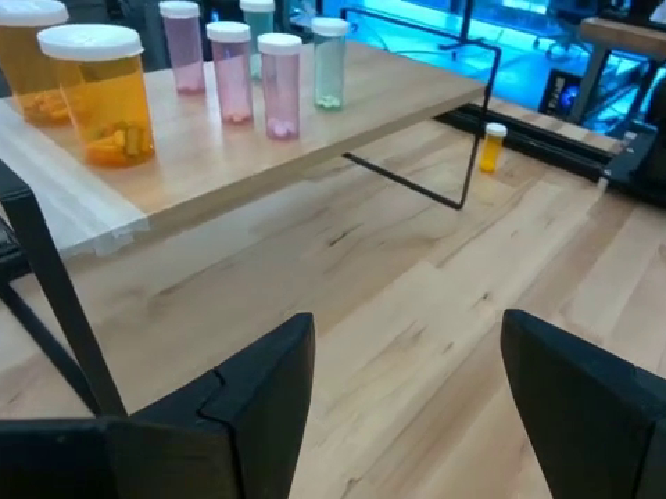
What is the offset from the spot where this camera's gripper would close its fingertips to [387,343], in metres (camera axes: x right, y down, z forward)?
(0.026, 0.055, 0.250)

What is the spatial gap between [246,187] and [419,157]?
40.5cm

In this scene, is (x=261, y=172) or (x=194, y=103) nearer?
(x=261, y=172)

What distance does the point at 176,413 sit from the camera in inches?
2.43

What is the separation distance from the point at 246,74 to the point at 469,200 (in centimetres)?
32.9

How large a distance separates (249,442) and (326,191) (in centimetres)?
48.3

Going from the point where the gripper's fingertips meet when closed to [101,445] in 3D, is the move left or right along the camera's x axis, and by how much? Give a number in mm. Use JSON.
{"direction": "left", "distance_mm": 37}

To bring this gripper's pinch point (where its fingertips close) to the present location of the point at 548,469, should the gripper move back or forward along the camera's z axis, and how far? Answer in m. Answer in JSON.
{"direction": "back", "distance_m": 0.027}

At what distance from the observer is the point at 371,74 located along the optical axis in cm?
43.2

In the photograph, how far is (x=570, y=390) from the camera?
7.3 cm

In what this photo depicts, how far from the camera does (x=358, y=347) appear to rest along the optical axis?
0.355 meters

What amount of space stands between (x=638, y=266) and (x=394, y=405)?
32.4 cm

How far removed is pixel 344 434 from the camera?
29.5 centimetres

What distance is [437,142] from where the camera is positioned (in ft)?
2.194

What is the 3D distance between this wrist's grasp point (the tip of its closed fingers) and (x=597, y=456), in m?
0.049

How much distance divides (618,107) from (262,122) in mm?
2761

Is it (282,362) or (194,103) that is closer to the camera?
(282,362)

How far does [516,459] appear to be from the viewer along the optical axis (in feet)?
0.930

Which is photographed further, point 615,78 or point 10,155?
point 615,78

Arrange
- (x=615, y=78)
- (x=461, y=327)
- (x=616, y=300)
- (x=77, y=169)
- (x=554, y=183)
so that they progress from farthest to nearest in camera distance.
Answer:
(x=615, y=78)
(x=554, y=183)
(x=616, y=300)
(x=461, y=327)
(x=77, y=169)

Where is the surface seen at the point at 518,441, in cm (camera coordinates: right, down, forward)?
(12.6, 13.1, 29.4)

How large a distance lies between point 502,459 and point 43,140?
1.149 ft

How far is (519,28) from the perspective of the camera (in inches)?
153.38

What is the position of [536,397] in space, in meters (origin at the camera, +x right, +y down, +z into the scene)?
(0.040, 0.029, 0.085)

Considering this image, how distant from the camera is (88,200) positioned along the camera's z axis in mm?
235

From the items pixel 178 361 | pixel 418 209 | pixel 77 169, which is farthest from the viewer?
pixel 418 209

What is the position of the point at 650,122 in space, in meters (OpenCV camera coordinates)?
(0.400, -0.160, 0.535)
